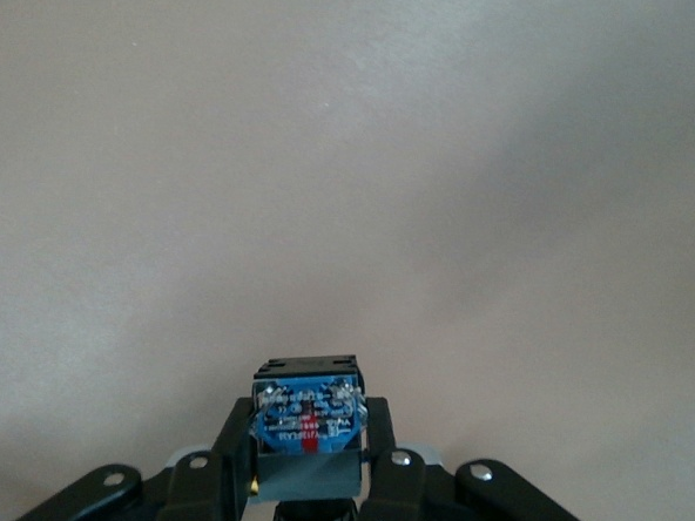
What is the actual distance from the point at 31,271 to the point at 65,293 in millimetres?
27

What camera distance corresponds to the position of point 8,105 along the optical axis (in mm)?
291

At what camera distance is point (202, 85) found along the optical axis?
0.970 ft

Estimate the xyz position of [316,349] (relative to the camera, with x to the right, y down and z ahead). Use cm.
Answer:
(-2.2, 6.4, 32.8)

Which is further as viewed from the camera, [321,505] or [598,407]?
[598,407]

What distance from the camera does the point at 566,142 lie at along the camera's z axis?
31.3 cm

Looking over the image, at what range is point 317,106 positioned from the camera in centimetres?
30.2

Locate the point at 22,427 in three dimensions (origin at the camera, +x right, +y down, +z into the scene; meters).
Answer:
(-0.235, 0.121, 0.324)

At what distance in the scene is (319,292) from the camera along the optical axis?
0.321 meters

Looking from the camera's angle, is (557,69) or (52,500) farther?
(557,69)

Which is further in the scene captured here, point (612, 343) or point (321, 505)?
point (612, 343)

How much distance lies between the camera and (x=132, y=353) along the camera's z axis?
320 mm

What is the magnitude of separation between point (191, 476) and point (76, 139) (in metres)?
0.269

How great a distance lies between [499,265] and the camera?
1.066ft

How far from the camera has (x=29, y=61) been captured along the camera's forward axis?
0.943ft

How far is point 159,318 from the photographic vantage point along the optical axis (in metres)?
0.317

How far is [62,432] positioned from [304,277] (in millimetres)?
210

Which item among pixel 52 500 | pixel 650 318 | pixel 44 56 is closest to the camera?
pixel 52 500

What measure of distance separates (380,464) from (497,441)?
26.7 cm

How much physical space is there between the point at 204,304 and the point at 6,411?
0.164 meters

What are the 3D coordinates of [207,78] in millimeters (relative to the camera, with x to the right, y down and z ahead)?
(-92, -120, 295)

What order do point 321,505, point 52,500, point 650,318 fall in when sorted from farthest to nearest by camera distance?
1. point 650,318
2. point 321,505
3. point 52,500

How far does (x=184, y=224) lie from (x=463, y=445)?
10.26 inches
